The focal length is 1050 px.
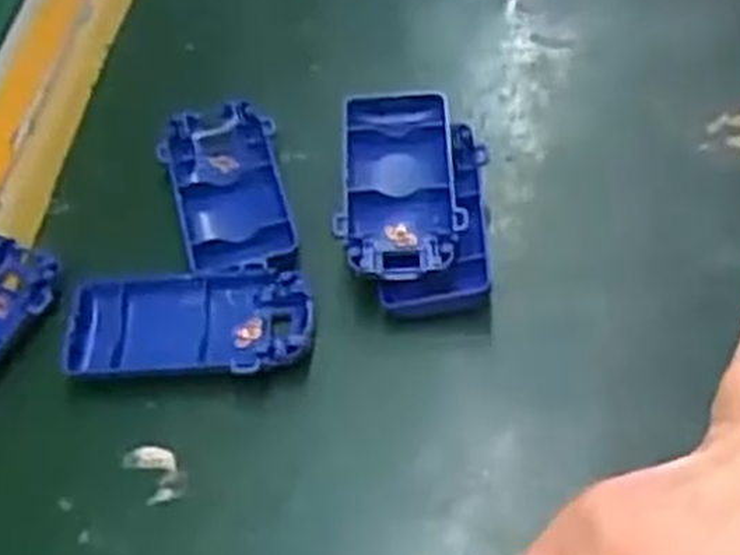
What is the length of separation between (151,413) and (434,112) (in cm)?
17.6

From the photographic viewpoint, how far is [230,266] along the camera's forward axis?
432mm

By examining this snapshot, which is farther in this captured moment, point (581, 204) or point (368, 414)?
point (581, 204)

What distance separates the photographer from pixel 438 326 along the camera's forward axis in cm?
41.3

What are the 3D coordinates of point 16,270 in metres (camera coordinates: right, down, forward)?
(-0.150, -0.003, 0.456)

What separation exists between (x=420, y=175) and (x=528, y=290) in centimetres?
6.7

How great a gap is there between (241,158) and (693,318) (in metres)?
0.21

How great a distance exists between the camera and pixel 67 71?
54.4 cm

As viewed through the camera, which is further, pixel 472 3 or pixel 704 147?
pixel 472 3

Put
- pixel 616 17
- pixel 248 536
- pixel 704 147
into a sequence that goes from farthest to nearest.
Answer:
pixel 616 17 > pixel 704 147 > pixel 248 536

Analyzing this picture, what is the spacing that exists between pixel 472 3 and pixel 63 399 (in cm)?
28.6

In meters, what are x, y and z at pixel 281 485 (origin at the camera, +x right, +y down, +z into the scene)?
(-0.032, 0.076, 0.379)

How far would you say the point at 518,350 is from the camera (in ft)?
1.32

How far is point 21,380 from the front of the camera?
426 millimetres

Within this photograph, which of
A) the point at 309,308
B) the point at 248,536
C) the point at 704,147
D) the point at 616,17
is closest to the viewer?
the point at 248,536

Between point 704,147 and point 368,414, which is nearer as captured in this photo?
point 368,414

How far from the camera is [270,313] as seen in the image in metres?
0.42

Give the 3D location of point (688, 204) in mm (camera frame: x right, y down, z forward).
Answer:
(133, -30, 434)

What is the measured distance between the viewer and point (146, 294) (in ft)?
1.42

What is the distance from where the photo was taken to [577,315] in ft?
1.34

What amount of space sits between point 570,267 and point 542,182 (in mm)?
52

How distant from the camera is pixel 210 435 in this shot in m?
0.40

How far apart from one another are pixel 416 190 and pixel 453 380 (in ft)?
0.28
